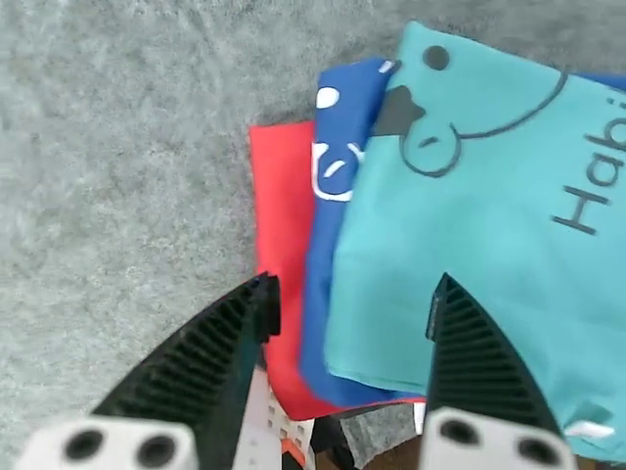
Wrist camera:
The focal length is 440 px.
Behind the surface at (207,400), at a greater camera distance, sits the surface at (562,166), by 9.5 cm.
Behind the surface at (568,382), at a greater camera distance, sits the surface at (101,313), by 7.3 cm.
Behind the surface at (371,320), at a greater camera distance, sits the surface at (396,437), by 10.1 cm.
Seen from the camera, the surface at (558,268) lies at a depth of 18.4 cm.
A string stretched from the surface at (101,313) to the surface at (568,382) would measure 23.2 cm.
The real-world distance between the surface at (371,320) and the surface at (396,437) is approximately 14.0 cm.
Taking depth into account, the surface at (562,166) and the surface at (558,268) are 4.2 cm apart.
